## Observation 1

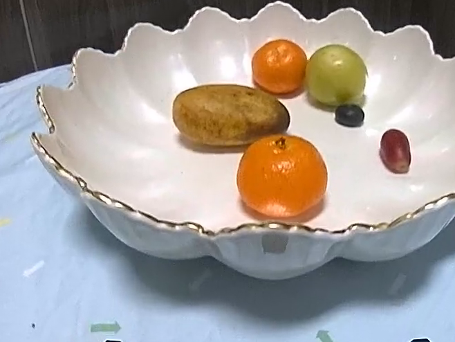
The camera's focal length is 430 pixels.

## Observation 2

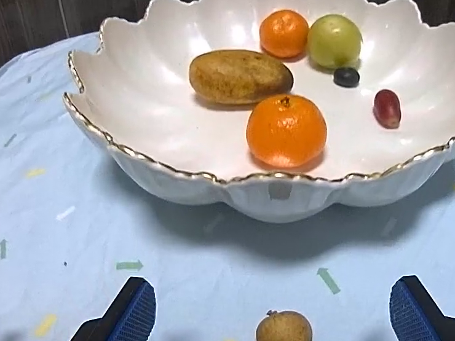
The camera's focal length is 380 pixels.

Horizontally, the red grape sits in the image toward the right.
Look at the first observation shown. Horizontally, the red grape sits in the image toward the right.
